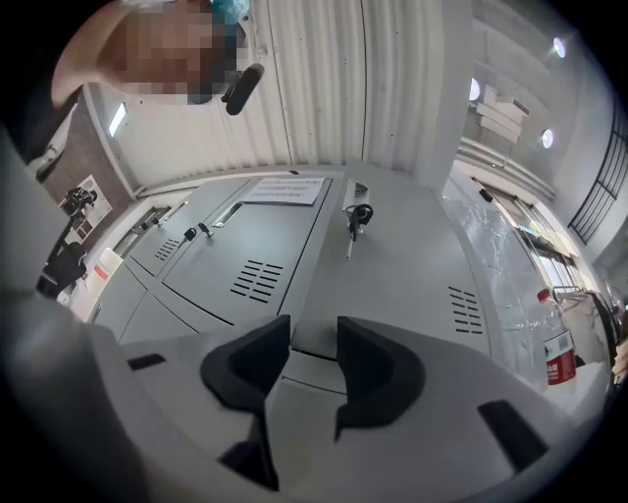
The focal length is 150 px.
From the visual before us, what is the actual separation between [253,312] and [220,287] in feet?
0.254

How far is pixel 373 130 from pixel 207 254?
1.450 meters

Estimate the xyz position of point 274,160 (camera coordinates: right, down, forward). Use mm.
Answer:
(-430, -964, 1469)

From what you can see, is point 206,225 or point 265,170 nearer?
point 206,225

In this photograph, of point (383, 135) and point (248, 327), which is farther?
point (383, 135)

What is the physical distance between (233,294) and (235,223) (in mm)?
177

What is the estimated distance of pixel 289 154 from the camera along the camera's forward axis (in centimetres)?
139.1

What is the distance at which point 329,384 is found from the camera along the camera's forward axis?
0.387 ft

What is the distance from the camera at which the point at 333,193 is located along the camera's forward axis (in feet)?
1.170

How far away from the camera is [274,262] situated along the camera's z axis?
230 mm

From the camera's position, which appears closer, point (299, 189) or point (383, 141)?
point (299, 189)

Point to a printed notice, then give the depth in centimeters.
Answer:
(286, 190), 38.7 centimeters

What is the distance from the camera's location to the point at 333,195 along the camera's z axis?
1.134 ft

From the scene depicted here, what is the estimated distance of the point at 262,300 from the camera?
18.9 cm

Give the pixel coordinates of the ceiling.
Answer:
(323, 79)

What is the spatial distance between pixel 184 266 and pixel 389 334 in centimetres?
34.4

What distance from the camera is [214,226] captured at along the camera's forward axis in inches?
12.38

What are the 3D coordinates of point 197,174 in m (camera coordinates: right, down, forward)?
(-1.744, -1.116, 1.770)

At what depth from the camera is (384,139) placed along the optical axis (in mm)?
1044
